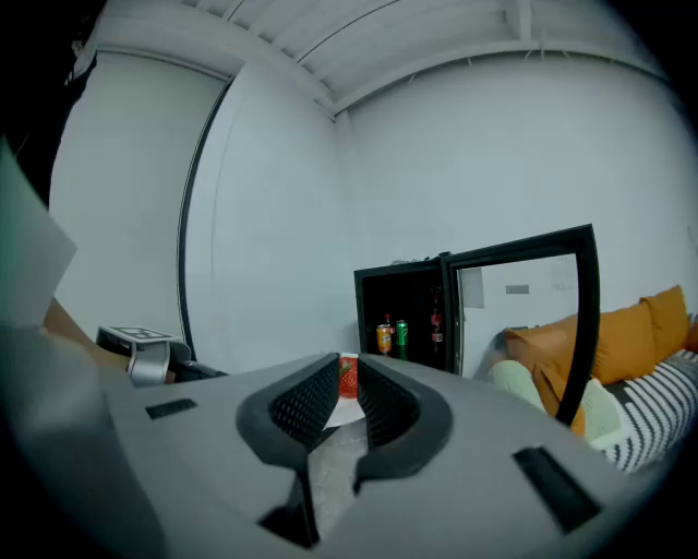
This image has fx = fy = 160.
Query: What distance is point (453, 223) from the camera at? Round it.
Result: 33 inches from the camera.
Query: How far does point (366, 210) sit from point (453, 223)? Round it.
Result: Roughly 23 inches in a straight line.
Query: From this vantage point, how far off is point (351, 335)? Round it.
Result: Around 44 inches.
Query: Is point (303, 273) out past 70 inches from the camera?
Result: No.
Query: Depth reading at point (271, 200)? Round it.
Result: Roughly 30 inches from the viewpoint.
